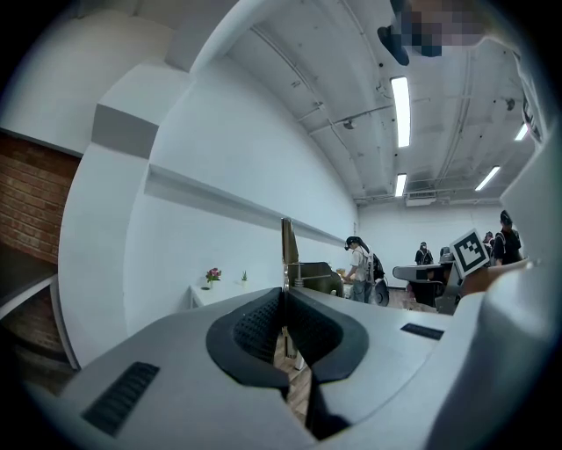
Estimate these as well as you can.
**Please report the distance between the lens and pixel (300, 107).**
1.60 meters

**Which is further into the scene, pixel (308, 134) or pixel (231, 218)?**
pixel (308, 134)

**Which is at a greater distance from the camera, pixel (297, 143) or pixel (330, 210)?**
pixel (330, 210)

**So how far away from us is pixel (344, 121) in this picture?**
1.59 meters

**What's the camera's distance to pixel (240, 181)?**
1.05 meters

